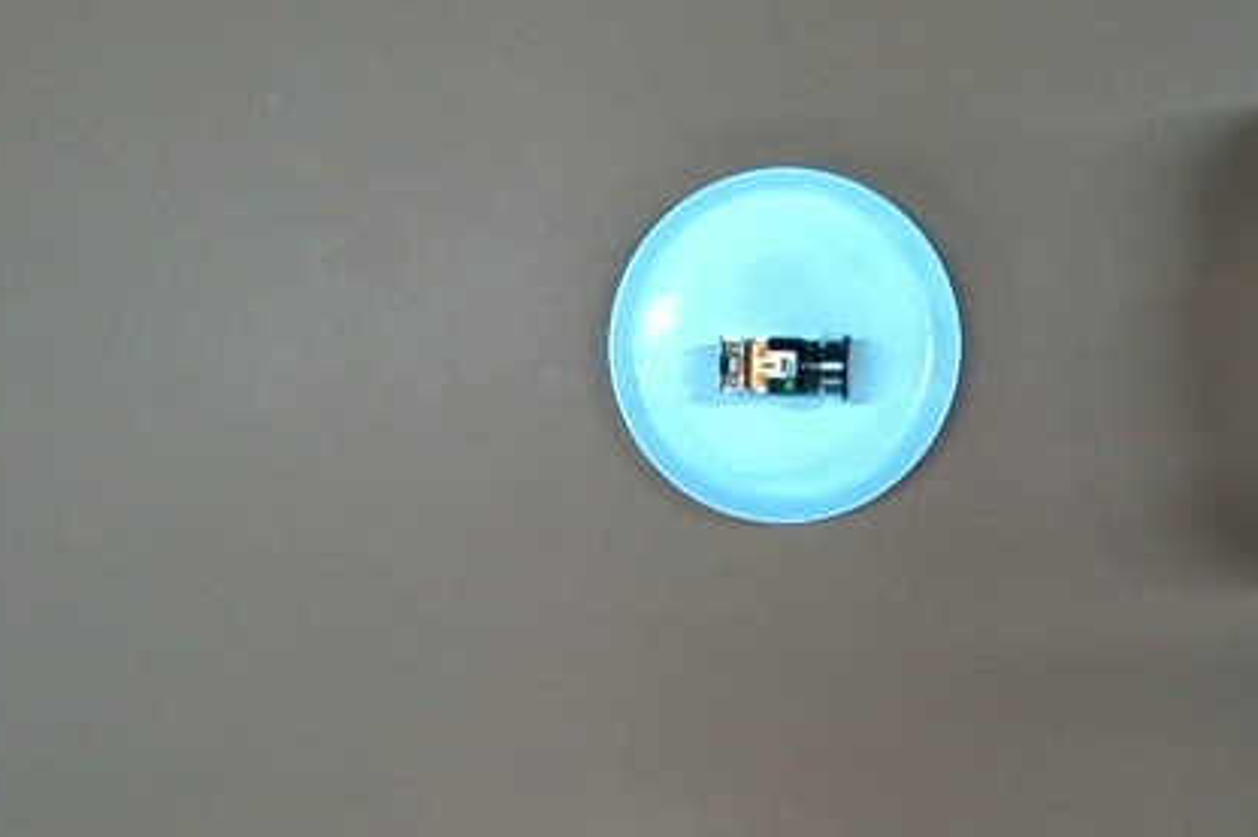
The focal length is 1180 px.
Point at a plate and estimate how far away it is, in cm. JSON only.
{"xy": [697, 439], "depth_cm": 63.9}
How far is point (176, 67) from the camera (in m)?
0.625
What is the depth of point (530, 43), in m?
0.618
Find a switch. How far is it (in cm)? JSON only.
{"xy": [787, 367], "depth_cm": 60.1}
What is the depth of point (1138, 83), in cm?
61.1
